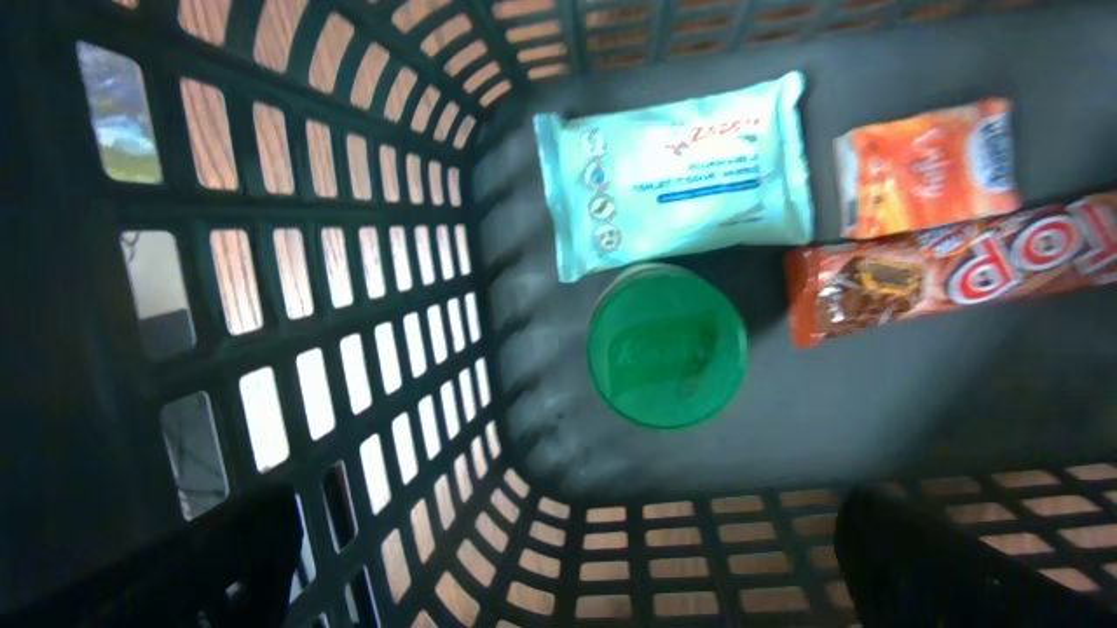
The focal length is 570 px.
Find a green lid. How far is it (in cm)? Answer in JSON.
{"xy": [669, 342], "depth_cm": 23.1}
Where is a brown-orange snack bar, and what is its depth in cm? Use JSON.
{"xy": [1037, 252], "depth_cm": 27.6}
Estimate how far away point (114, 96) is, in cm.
10.9
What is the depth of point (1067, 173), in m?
0.280
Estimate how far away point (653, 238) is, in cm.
28.6
